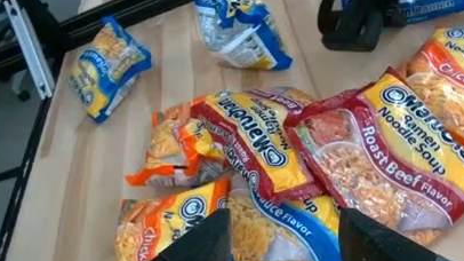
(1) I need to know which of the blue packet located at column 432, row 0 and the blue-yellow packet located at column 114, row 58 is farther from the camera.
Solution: The blue-yellow packet
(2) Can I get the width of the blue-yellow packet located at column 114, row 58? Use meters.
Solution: 0.108 m
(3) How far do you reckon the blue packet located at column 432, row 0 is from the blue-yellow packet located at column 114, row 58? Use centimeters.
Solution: 38.3 cm
